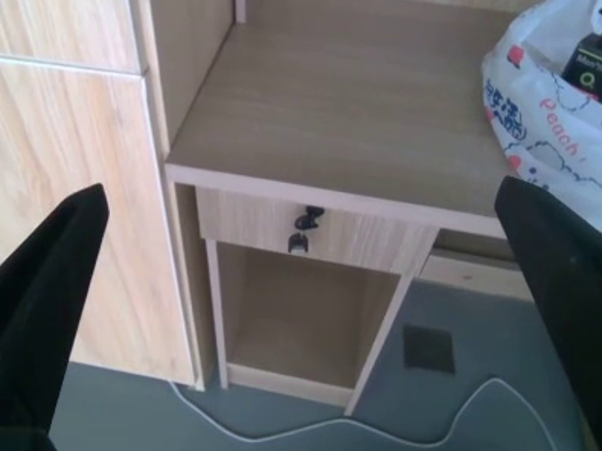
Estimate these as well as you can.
[request] Is the lock at pixel (302, 226) more than 0.9 m from where the picture was taken?
[reply] no
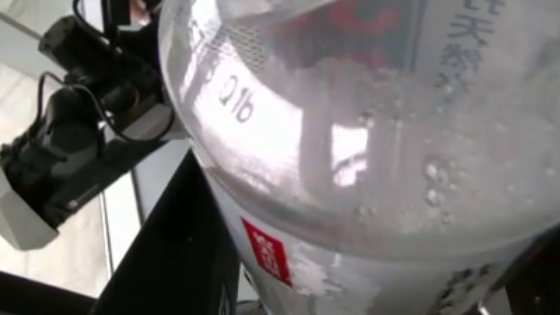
[request] Is the spot at pixel (46, 205) more than 0.22 m from where the picture was taken?
[reply] yes
